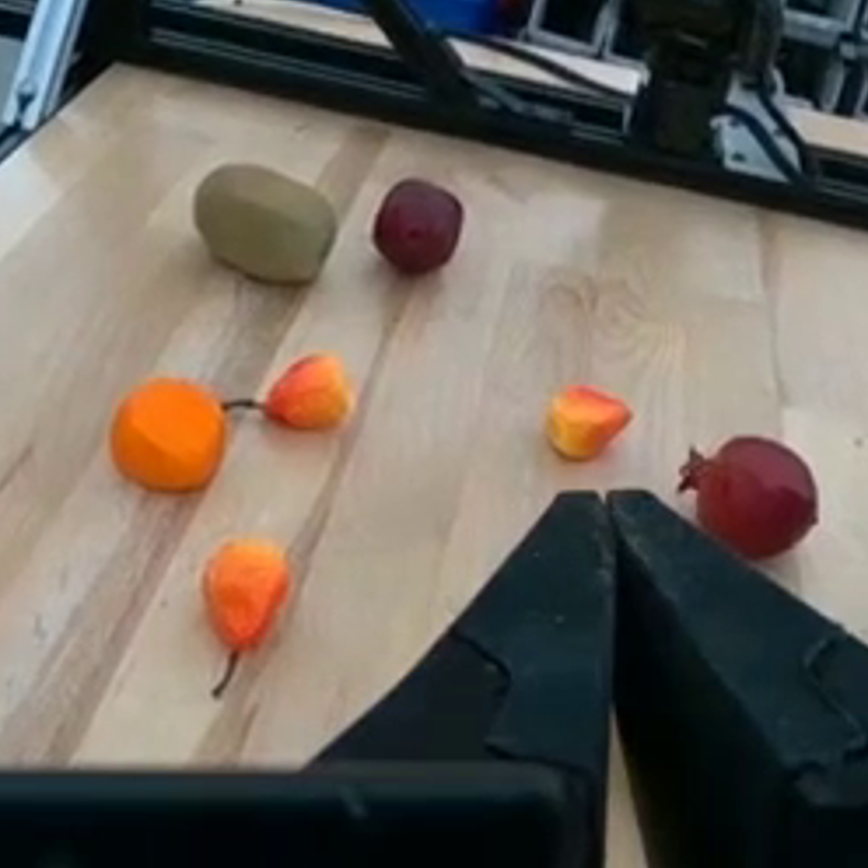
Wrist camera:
Which one is farther, camera-wise: the brown-green oval fruit at [260, 211] or the red fruit at [750, 481]?
A. the brown-green oval fruit B. the red fruit
A
I'd like to know the width of the brown-green oval fruit at [260, 211].
A. 67 millimeters B. 36 millimeters
A
